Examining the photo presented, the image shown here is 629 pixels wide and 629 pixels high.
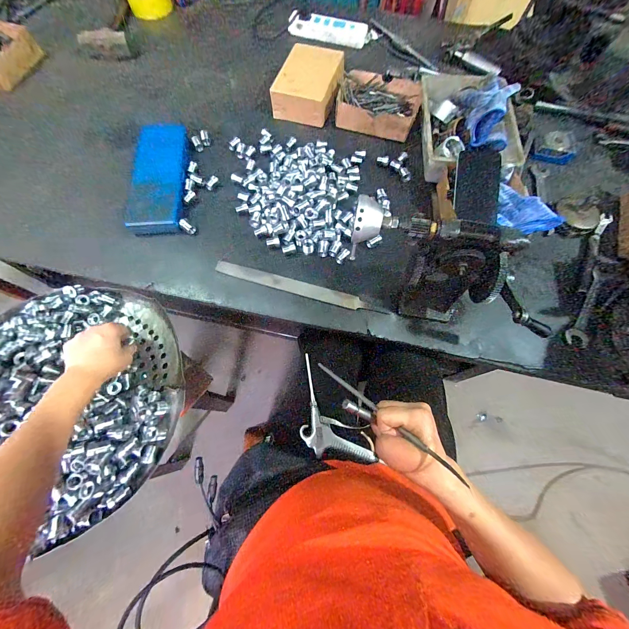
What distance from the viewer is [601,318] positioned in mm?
461

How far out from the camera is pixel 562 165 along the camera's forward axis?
1.868 feet

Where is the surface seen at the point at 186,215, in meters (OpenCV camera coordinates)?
(-0.239, -0.184, 0.517)

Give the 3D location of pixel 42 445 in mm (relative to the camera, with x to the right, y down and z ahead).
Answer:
(-277, 134, 283)

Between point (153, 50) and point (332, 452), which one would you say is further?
point (153, 50)

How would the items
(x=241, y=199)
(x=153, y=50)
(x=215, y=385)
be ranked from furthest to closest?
(x=215, y=385) > (x=153, y=50) > (x=241, y=199)

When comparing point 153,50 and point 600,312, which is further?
point 153,50

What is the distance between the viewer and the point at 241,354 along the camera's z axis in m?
1.001

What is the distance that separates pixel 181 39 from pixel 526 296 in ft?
3.338

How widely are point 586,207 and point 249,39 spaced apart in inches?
35.18

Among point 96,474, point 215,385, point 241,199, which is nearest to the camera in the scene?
point 96,474

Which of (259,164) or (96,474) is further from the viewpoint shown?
(259,164)

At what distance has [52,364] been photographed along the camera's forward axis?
16.78 inches

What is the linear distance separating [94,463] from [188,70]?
34.46 inches

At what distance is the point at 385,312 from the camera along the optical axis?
45.9 cm

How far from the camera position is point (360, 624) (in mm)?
188

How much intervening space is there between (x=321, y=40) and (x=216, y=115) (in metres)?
0.380

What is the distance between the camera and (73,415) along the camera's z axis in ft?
1.089

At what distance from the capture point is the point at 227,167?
0.560 m

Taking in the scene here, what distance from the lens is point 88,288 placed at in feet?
1.635

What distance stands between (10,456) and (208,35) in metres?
1.003

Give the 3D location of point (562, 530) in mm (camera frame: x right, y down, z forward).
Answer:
(809, 704, 905)

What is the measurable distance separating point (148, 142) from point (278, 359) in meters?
0.707
